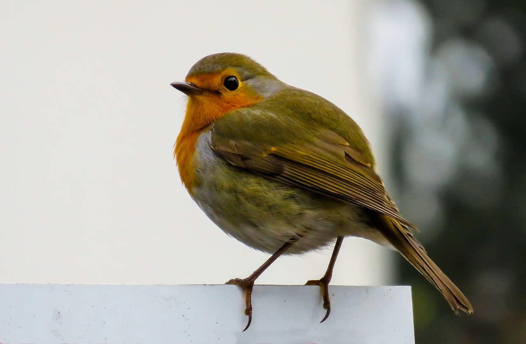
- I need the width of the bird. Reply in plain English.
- The width across the bird works out to 6.9 centimeters.
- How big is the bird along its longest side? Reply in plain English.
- The maximum extent of the bird is roughly 12.6 centimeters.
